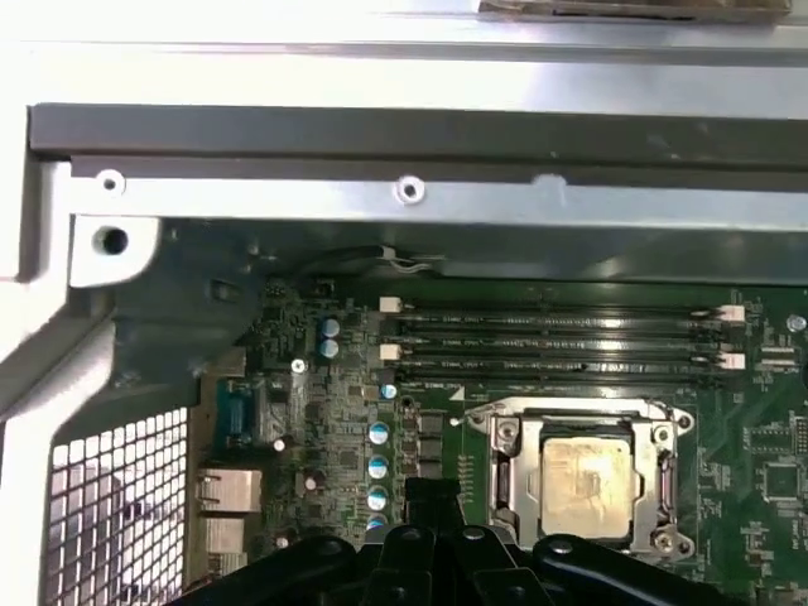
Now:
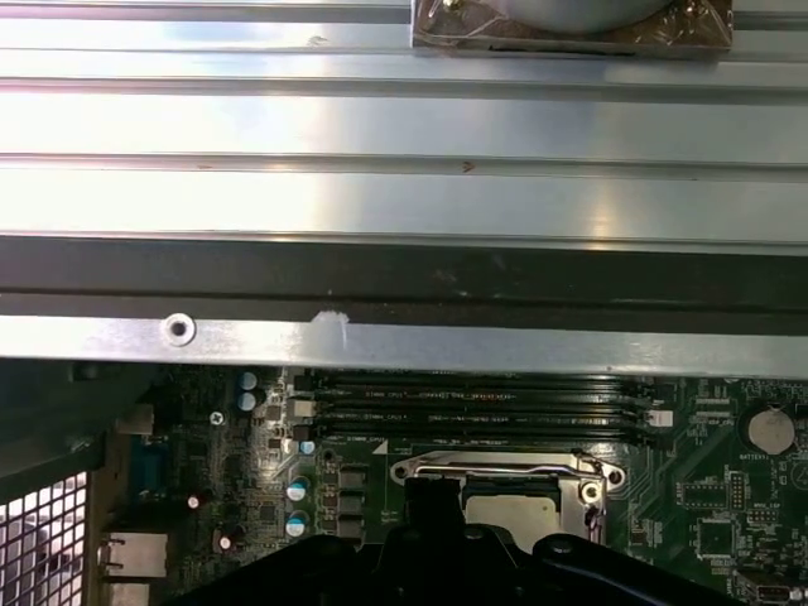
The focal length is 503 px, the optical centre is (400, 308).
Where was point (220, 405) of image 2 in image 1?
[300, 354]
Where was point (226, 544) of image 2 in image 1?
[311, 485]
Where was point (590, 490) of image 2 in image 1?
[662, 433]
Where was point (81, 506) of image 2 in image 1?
[183, 440]
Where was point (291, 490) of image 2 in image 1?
[373, 433]
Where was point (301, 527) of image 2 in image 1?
[383, 469]
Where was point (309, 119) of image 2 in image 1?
[378, 81]
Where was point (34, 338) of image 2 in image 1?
[273, 201]
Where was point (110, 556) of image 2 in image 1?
[207, 491]
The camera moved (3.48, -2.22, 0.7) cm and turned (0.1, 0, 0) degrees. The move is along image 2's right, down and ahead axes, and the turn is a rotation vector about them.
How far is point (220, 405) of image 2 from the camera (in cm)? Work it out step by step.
Match in image 1: (300, 354)
Lens distortion: small
With the camera's turn undone = (300, 354) rotated by (-0.1, 0, 0) degrees = (300, 355)
Disparity in x = 300 - 220 = 80 px
Pixels from centre = 300 - 400 = -100 px
Depth = (focal length * move right - pixels from centre * move ahead) / disparity = (503 * 3.48 - (-100) * 0.7) / 80 = (1750.44 - (-70)) / 80 = 1820.44 / 80 = 22.8 cm
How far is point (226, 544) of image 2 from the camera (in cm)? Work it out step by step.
Match in image 1: (311, 485)
Lens distortion: small
With the camera's turn undone = (311, 485) rotated by (-0.1, 0, 0) degrees = (311, 486)
Disparity in x = 311 - 226 = 85 px
Pixels from centre = 311 - 400 = -89 px
Depth = (focal length * move right - pixels from centre * move ahead) / disparity = (503 * 3.48 - (-89) * 0.7) / 85 = (1750.44 - (-62.3)) / 85 = 1812.74 / 85 = 21.3 cm
